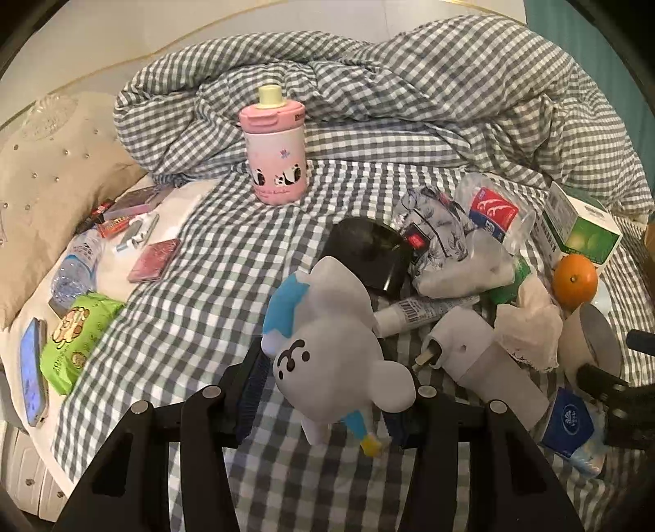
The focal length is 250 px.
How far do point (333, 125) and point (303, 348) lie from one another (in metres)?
0.383

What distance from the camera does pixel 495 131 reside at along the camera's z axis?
302 millimetres

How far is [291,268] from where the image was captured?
22.4 centimetres

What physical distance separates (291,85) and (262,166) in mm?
170

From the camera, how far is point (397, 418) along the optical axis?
0.068 meters

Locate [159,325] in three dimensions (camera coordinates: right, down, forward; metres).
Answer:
(-0.149, 0.043, 0.201)

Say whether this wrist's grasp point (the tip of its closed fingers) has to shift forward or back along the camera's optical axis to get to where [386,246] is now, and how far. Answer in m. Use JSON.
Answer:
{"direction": "forward", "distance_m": 0.054}

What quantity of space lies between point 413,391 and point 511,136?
47.2 cm

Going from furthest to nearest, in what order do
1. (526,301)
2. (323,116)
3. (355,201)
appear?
(323,116), (355,201), (526,301)

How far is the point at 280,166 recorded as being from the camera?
11.80 inches

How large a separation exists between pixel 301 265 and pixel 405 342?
111 millimetres

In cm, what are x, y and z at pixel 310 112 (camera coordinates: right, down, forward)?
(-1.3, -26.8, 34.1)

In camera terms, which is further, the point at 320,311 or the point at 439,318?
the point at 439,318

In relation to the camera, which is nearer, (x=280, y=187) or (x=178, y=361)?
(x=178, y=361)

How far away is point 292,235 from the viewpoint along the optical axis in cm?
26.2

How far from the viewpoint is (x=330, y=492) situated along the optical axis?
104 mm

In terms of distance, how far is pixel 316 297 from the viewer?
3.62 inches

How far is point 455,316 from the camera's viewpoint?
0.476ft

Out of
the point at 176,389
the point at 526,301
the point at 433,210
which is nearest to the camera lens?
the point at 526,301

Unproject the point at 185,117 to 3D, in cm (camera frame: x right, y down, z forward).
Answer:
(-25.6, -31.3, 36.2)

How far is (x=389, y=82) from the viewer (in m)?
0.273

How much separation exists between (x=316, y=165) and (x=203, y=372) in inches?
13.48

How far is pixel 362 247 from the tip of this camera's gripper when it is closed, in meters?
0.090

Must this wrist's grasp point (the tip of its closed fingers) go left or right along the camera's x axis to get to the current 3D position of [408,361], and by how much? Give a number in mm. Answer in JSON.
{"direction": "right", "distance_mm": 63}

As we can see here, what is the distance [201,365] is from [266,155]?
0.824 ft

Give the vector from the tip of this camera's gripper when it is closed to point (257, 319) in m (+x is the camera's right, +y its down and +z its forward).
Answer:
(-0.048, -0.003, 0.066)

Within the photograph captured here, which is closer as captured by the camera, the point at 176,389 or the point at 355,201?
the point at 176,389
